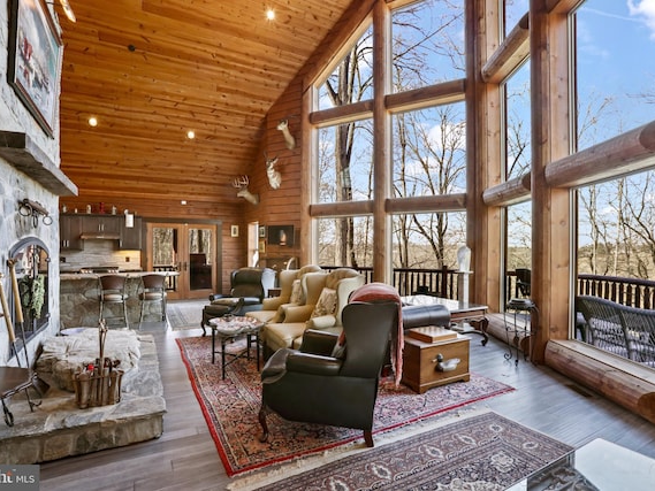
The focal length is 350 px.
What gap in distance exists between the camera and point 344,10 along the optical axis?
24.2ft

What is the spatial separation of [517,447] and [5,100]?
4.40 metres

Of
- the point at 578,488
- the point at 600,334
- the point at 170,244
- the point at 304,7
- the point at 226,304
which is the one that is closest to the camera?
the point at 578,488

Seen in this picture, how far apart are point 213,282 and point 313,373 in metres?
7.94

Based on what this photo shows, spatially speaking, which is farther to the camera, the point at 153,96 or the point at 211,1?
the point at 153,96

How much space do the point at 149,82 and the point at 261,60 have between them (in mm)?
2286

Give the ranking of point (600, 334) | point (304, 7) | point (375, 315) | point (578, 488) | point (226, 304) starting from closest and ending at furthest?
point (578, 488) < point (375, 315) < point (600, 334) < point (226, 304) < point (304, 7)

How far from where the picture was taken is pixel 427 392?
3265 mm

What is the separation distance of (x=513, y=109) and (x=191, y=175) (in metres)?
7.31

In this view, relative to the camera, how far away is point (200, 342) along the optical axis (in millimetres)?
5045

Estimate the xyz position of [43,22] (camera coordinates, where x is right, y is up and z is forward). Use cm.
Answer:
(-263, 207, 325)

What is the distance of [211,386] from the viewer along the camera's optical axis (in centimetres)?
341

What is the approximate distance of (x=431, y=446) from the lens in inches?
93.9

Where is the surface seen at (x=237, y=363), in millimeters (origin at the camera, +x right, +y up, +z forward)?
(-1059, -1395, 4134)

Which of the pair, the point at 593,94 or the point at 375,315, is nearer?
the point at 375,315

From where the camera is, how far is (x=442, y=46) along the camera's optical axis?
6.63 metres

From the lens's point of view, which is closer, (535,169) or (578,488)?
(578,488)

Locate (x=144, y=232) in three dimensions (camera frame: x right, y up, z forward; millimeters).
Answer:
(-4700, 326, 9013)

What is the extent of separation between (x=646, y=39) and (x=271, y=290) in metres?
5.43

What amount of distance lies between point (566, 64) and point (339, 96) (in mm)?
4924

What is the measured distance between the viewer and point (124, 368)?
125 inches

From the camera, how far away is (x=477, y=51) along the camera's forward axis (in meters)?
5.93

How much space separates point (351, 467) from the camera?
2162 mm
